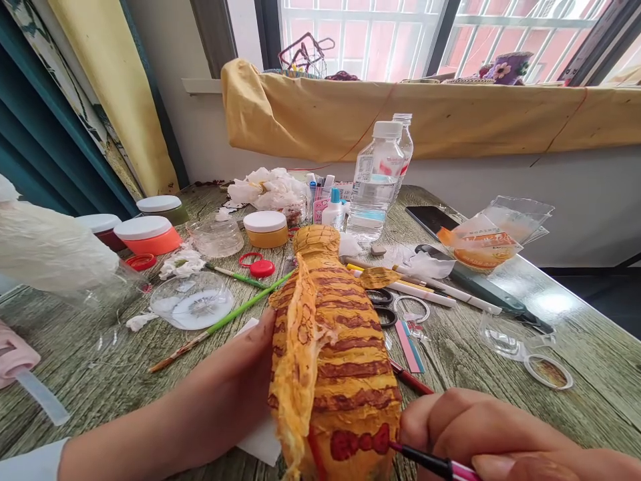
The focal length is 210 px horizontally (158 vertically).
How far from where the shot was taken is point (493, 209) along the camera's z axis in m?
0.29

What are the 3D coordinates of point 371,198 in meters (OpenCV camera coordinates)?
(0.075, -0.083, 0.310)

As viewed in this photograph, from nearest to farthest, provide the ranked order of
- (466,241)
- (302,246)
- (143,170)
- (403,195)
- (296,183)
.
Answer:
(302,246) < (466,241) < (296,183) < (143,170) < (403,195)

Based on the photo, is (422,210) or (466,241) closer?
(466,241)

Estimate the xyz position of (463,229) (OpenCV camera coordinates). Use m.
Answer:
(0.196, -0.019, 0.288)

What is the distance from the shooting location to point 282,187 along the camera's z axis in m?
0.36

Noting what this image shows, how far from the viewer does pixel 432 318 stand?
230mm

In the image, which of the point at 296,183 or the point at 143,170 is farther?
the point at 143,170

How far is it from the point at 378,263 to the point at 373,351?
0.718ft

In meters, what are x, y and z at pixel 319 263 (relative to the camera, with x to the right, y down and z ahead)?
(-0.001, 0.021, 0.150)

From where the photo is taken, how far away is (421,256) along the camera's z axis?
28.0cm

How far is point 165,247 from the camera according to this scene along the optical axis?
1.070 feet

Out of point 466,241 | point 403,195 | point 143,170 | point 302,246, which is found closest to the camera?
point 302,246

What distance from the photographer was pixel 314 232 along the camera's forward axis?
18.2cm

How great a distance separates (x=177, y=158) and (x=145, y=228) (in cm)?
35.6

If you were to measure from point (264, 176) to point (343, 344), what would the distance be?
35.3 cm

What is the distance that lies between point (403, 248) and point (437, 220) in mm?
141

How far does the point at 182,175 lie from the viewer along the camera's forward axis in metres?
0.58

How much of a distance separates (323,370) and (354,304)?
42mm

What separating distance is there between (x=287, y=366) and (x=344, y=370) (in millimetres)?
34

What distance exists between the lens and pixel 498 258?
28.3 centimetres

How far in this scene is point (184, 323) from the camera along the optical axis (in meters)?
0.21

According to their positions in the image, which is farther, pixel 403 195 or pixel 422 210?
pixel 403 195
